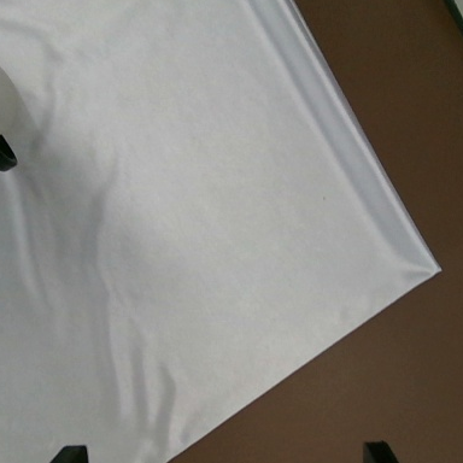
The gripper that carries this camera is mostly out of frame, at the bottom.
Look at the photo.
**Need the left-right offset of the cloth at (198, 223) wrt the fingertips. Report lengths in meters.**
0.051 to the left

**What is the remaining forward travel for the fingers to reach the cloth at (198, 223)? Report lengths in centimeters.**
35.8

